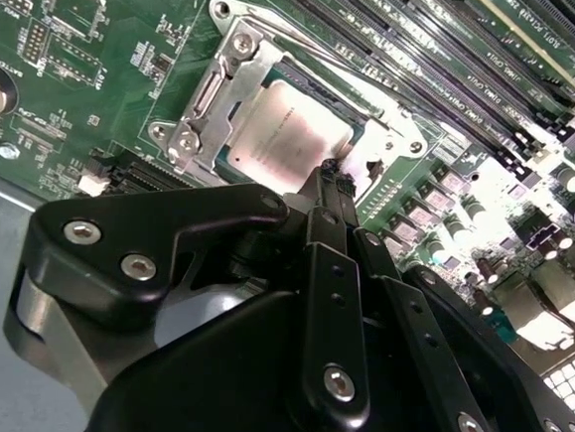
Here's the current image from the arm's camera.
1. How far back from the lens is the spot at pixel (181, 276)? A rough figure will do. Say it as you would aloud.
Ten centimetres.
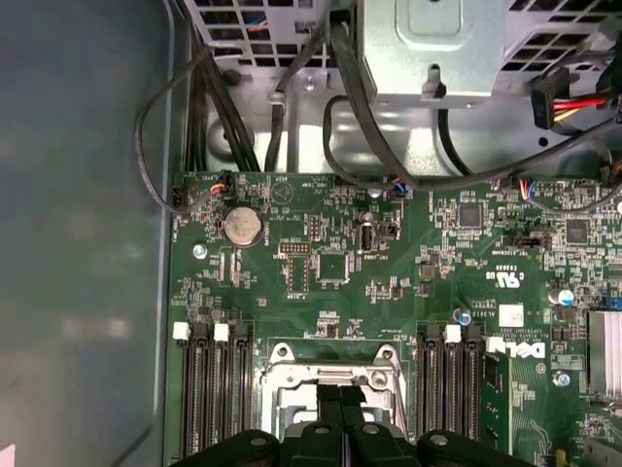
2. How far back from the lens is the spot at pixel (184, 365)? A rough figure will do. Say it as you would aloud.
Twenty centimetres.
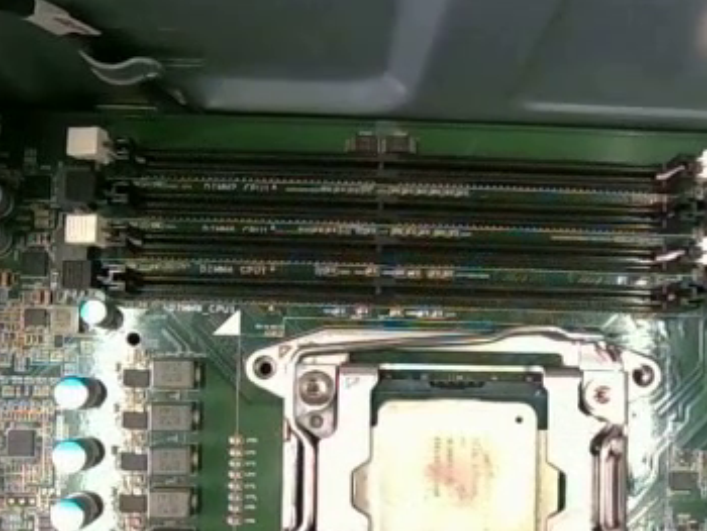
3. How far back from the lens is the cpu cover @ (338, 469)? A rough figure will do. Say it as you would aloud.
Eighteen centimetres.
